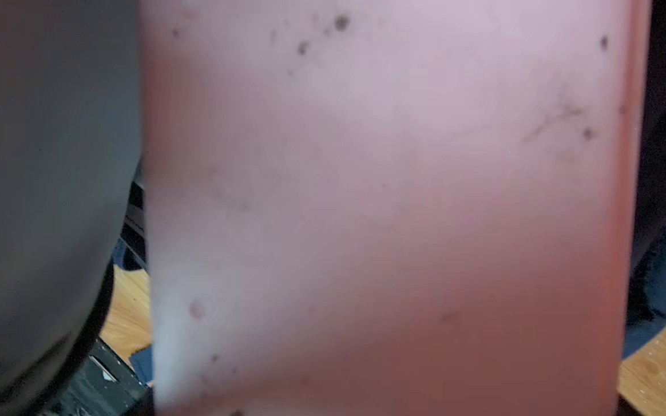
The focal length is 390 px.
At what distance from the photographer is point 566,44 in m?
0.045

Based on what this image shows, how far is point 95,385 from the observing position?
385mm

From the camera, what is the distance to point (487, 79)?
4.8 centimetres

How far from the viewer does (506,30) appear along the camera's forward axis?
0.150 feet

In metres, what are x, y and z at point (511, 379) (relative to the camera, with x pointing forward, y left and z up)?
(0.056, -0.026, -0.023)

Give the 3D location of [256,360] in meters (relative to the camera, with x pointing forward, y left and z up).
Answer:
(0.062, 0.011, -0.021)

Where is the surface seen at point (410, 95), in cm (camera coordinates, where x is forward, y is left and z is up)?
(5.0, -1.1, 1.4)

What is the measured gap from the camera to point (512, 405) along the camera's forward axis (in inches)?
2.24

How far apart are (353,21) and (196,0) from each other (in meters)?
0.021

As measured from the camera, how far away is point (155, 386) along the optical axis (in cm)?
6.5

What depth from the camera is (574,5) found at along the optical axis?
4.4 centimetres

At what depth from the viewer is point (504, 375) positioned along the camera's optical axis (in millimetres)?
56

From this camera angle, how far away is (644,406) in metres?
0.213
